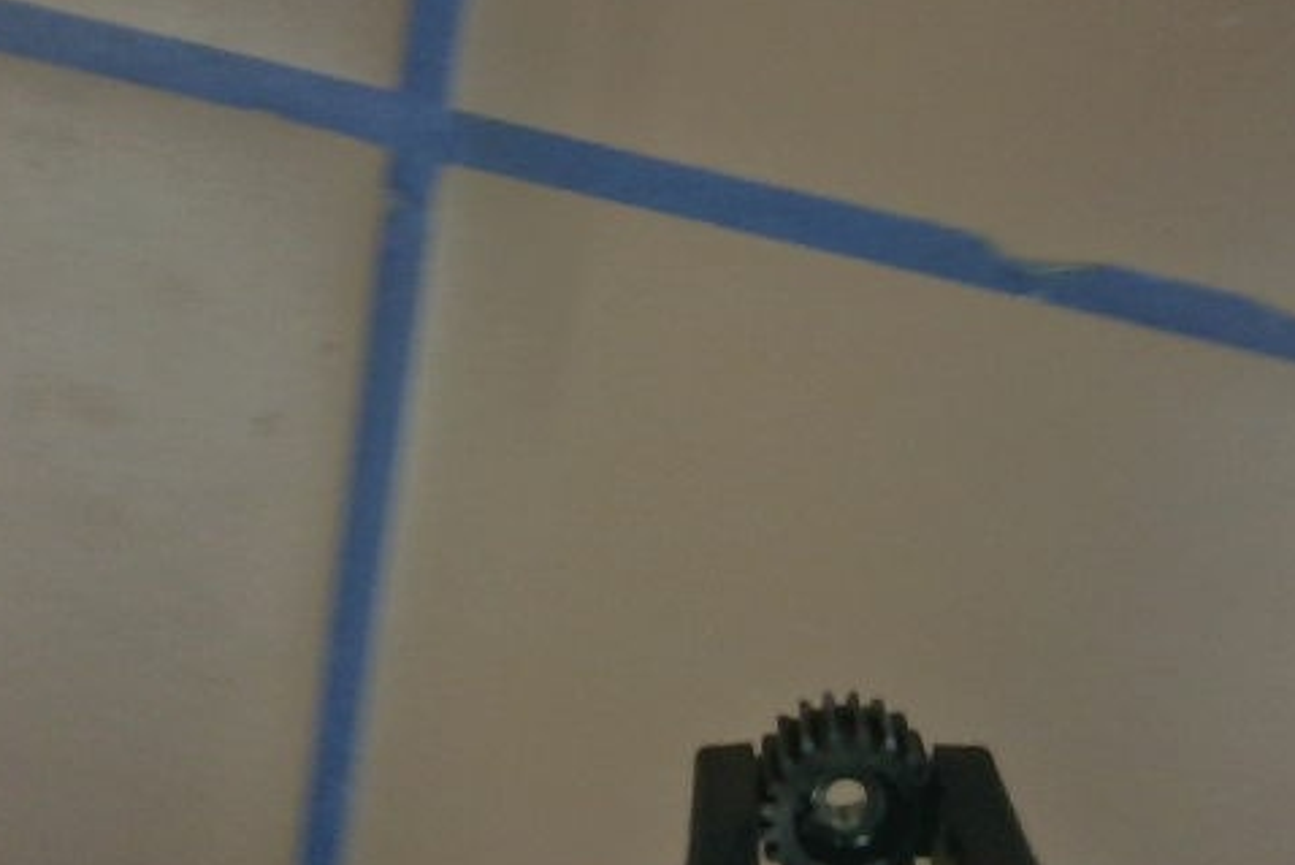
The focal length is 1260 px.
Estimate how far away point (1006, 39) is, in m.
0.224
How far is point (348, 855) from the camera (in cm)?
27.4
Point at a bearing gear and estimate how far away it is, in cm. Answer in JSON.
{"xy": [843, 766], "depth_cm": 14.8}
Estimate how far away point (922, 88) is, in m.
0.227
